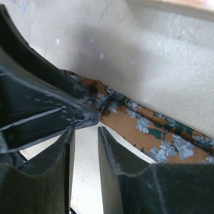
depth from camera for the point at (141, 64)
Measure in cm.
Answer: 18.2 cm
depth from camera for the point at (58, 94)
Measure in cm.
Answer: 14.1 cm
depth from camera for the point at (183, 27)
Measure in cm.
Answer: 15.6 cm
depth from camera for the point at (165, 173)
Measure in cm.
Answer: 3.5 cm
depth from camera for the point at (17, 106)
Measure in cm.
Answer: 13.8 cm
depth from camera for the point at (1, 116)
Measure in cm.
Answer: 13.5 cm
